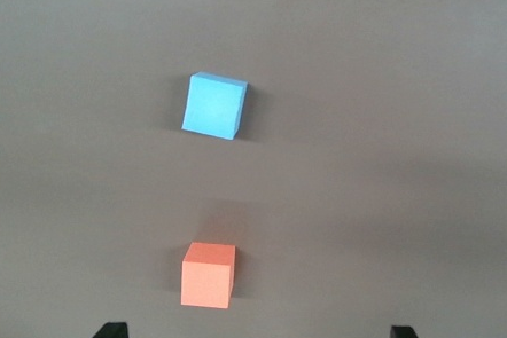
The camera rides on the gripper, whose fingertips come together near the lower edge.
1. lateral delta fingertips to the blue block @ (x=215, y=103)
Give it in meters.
I'd say 0.07 meters left.
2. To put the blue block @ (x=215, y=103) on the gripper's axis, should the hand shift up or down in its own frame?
The gripper should go up.
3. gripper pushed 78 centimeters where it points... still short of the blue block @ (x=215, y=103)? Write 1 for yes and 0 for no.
0
